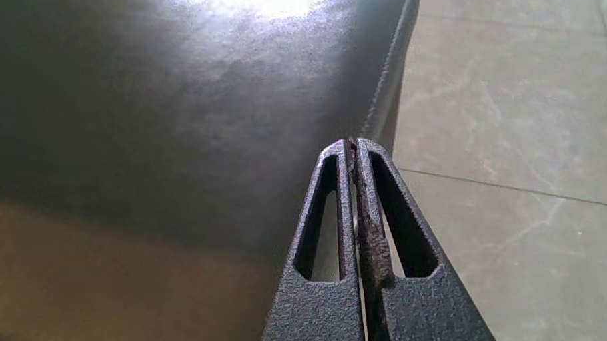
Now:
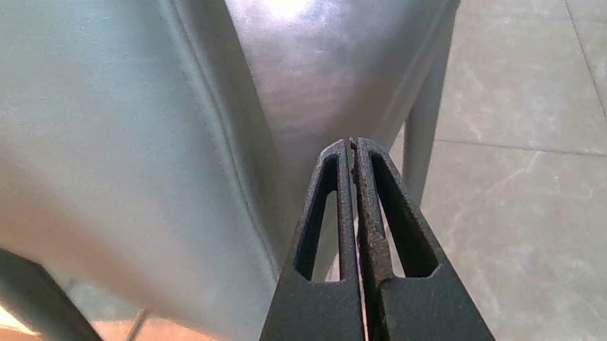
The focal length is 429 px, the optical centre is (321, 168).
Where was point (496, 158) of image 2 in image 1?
[511, 205]
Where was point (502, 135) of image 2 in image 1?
[520, 176]
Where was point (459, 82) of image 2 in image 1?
[474, 105]
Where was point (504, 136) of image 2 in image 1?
[522, 177]
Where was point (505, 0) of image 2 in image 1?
[532, 8]
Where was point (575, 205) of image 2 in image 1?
[600, 271]
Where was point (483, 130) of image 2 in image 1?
[498, 167]
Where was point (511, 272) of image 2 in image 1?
out of view
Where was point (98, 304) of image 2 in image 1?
out of view
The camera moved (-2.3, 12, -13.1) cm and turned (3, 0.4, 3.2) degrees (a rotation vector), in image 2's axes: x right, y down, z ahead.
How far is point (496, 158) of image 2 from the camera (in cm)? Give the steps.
Match in image 1: (511, 205)
Lens distortion: small
With the camera's turn undone = (511, 205) rotated by (-3, -0.4, -3.2) degrees = (511, 217)
Parallax in y = 217 - 158 = 59 px
Pixels from centre = 217 - 168 = 49 px
Depth = (focal length * move down - pixels from centre * move ahead) / parallax = (429 * 12 - 49 * (-13.1)) / 59 = (5148 - (-641.9)) / 59 = 5789.9 / 59 = 98.1 cm
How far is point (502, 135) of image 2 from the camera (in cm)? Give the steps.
Match in image 1: (520, 176)
Lens distortion: small
With the camera's turn undone = (520, 176) rotated by (-3, -0.4, -3.2) degrees = (517, 187)
Parallax in y = 187 - 135 = 52 px
Pixels from centre = 187 - 168 = 19 px
Depth = (focal length * move down - pixels from centre * move ahead) / parallax = (429 * 12 - 19 * (-13.1)) / 52 = (5148 - (-248.9)) / 52 = 5396.9 / 52 = 103.8 cm
